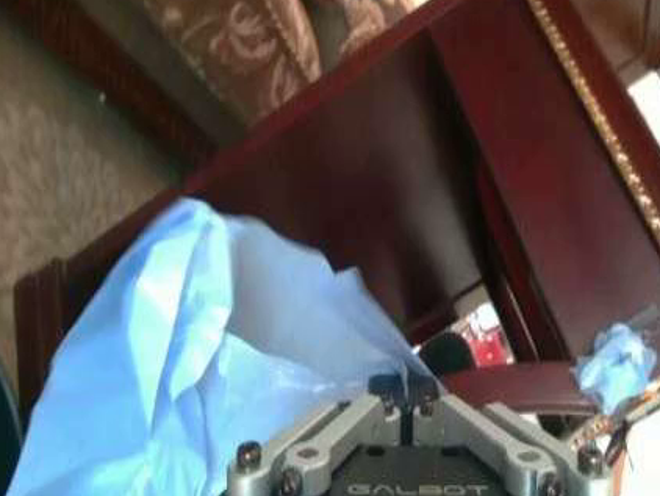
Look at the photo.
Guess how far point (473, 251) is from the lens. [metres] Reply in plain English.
1.338 m from the camera.
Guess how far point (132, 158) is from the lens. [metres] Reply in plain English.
1.221 m from the camera.
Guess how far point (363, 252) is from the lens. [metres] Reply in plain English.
1.073 m from the camera.
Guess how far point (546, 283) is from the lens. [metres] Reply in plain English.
0.547 m from the camera.
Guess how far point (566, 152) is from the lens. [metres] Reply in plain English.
0.574 m from the camera.
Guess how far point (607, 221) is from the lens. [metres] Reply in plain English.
0.540 m from the camera.
